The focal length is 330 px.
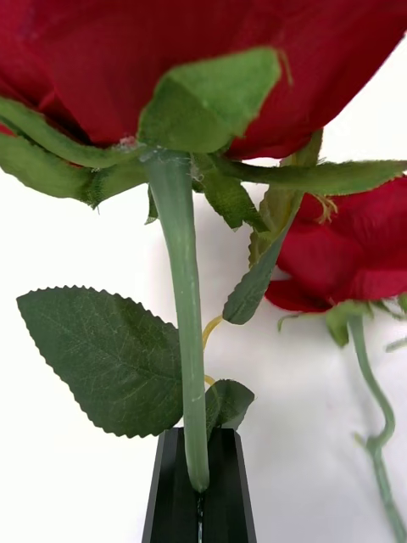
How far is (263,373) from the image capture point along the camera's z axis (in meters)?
0.188

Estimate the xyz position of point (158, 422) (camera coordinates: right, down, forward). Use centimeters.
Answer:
(-1.3, 4.5, 9.9)

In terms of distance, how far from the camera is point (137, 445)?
7.10 inches

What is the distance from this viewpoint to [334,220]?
134 millimetres

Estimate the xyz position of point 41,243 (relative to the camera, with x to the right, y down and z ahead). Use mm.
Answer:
(-88, -16, 182)

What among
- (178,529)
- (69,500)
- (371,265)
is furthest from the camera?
(69,500)

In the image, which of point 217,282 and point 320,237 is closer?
point 320,237

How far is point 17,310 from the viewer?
0.179m

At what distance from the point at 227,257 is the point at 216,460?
0.378ft

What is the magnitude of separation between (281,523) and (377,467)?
64 millimetres

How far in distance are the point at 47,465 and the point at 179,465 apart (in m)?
0.126

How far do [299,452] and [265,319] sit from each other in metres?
0.078

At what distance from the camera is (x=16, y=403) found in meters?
0.176

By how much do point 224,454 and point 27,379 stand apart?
0.427ft

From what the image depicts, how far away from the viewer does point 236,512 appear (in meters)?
0.079

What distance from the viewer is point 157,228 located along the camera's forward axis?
187 millimetres

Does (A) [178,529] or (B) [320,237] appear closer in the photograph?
(A) [178,529]

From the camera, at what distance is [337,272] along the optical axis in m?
0.138

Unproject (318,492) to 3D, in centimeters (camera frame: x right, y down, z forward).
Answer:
(6.7, 12.6, 18.8)

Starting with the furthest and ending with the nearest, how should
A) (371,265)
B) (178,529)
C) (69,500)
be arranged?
1. (69,500)
2. (371,265)
3. (178,529)

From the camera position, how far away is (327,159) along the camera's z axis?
199mm

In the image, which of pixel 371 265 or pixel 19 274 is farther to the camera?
pixel 19 274
